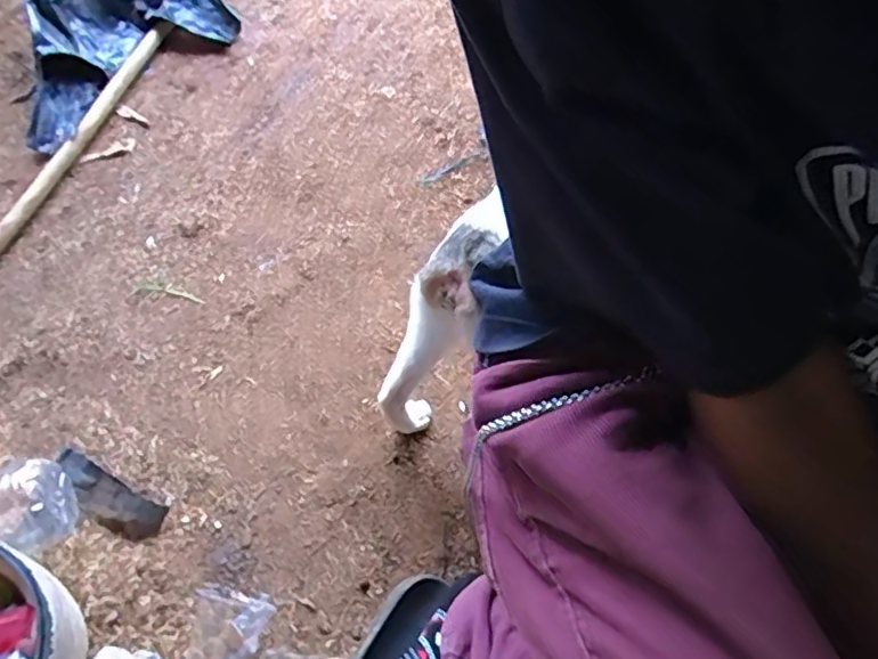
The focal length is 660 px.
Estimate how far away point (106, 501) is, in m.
0.65
